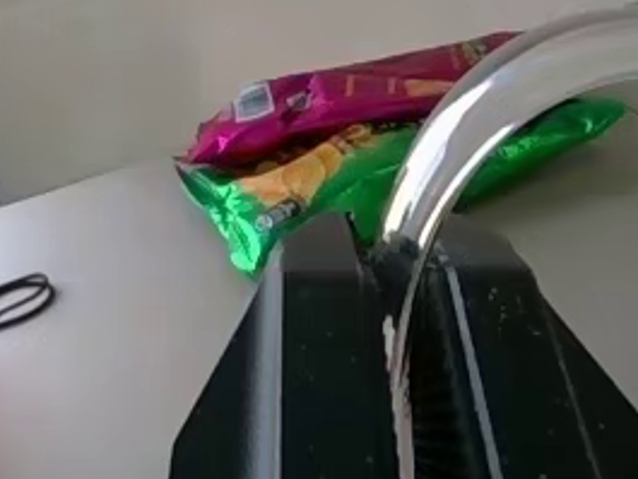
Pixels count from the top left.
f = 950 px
- camera depth of the surface at (489,128): 3.4 inches.
- farther one between the surface at (564,407) and the surface at (237,167): The surface at (237,167).
- point-to-point distance the surface at (591,371)–the surface at (564,407): 0.2 inches.
- measured depth of the surface at (25,415): 14.1 inches.
- true distance the surface at (261,316) to the surface at (25,415): 12.0 inches.
- point-to-point distance the surface at (489,128)–the surface at (456,395): 1.1 inches.
- the surface at (261,316) observed depth: 3.1 inches.
